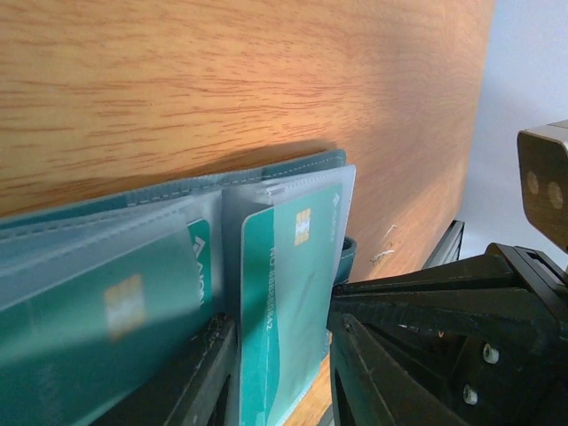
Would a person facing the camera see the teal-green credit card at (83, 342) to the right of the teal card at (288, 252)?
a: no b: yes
b: yes
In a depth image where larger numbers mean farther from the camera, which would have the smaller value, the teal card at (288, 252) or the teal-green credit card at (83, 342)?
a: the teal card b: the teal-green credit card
b: the teal-green credit card
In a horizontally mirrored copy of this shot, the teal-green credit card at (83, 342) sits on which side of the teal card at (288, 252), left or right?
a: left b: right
b: right
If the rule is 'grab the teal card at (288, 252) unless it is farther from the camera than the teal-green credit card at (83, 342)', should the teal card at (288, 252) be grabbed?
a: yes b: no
b: no
